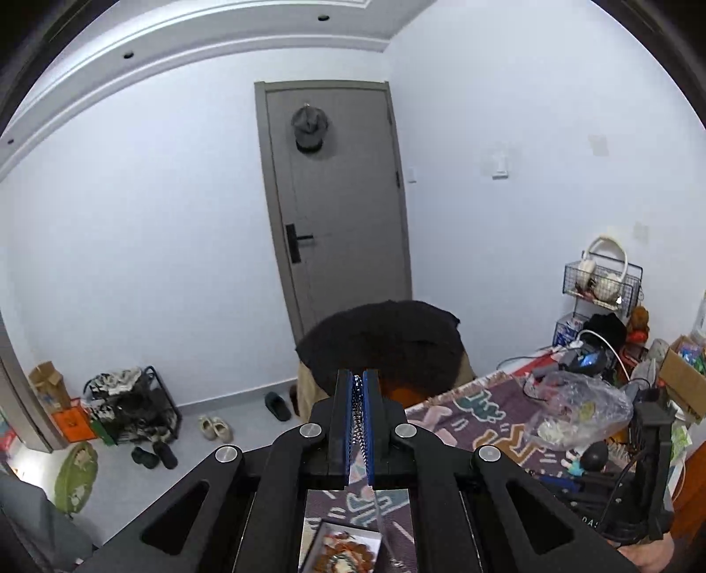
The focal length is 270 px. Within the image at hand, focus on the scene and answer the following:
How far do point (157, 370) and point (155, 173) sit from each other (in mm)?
1272

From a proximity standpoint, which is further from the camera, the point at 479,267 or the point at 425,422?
the point at 479,267

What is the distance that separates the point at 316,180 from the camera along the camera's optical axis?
1487 mm

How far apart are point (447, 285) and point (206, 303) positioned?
145.6 cm

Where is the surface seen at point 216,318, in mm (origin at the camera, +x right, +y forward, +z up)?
(-862, 1537, -76)

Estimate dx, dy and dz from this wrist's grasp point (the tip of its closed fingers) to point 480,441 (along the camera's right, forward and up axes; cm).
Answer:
(27.1, 36.1, -25.8)

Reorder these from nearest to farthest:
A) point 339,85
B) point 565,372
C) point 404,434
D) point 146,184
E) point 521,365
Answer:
point 404,434
point 565,372
point 521,365
point 146,184
point 339,85

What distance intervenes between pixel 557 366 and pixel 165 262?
184.6 centimetres

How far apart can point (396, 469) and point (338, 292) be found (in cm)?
172.2

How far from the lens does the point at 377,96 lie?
1.42 metres

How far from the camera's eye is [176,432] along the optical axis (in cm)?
144.1

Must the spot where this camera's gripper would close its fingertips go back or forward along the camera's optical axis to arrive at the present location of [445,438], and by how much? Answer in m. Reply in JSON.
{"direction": "forward", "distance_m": 0.393}

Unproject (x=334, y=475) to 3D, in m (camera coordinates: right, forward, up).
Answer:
(-0.006, 0.066, -0.047)

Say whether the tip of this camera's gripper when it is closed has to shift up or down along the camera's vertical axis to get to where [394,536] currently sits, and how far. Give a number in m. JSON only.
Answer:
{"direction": "down", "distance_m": 0.353}

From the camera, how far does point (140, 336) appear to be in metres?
1.35

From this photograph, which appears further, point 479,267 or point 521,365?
point 479,267

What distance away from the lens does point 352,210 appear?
5.358 ft

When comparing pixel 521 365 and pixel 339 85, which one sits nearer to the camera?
pixel 521 365

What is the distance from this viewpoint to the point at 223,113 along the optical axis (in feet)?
3.77

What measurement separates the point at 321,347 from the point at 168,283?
1.22 m

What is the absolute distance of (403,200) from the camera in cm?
172.8

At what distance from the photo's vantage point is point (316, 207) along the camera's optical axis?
60.89 inches

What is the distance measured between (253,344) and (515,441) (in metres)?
1.59

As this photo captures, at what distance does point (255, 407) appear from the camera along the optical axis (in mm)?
1724

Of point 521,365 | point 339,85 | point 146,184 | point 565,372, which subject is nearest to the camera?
point 565,372

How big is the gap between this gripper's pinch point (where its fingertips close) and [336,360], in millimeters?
597

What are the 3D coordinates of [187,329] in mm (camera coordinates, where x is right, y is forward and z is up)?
(-1060, 1476, -141)
